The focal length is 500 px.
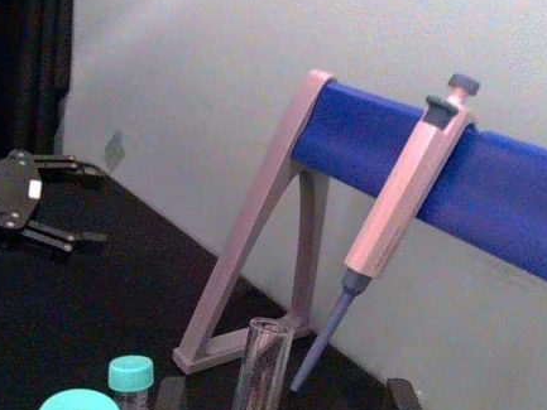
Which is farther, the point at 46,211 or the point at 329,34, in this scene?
the point at 46,211

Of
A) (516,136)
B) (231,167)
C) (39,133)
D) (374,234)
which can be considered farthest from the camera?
(39,133)

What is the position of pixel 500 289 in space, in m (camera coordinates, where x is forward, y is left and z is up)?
(0.416, -0.191, -0.071)

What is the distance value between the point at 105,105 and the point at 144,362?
70.2cm

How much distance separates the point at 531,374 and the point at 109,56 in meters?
0.757

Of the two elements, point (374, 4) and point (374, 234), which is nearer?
point (374, 234)

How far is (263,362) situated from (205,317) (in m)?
0.248

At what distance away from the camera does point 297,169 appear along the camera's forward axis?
0.420m

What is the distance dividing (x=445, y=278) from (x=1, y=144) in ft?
2.827

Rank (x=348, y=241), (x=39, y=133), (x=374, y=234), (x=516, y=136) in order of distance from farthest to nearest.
(x=39, y=133) > (x=348, y=241) > (x=516, y=136) > (x=374, y=234)

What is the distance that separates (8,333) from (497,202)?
39.9cm

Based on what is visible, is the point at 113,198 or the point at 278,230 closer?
the point at 278,230

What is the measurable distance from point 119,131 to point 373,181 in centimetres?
58.8

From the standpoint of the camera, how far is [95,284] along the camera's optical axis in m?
0.528

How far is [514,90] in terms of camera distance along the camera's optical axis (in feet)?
1.318

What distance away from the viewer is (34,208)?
37.3cm

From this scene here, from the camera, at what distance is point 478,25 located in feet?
1.375

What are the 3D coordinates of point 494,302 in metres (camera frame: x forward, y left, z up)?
(0.420, -0.187, -0.083)

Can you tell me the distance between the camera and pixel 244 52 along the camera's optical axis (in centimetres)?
61.6

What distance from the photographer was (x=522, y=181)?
0.294m

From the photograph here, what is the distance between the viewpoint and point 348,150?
0.375 m

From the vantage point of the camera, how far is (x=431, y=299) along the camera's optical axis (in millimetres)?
459

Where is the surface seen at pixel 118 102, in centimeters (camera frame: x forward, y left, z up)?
(82.9, 25.7, 16.9)
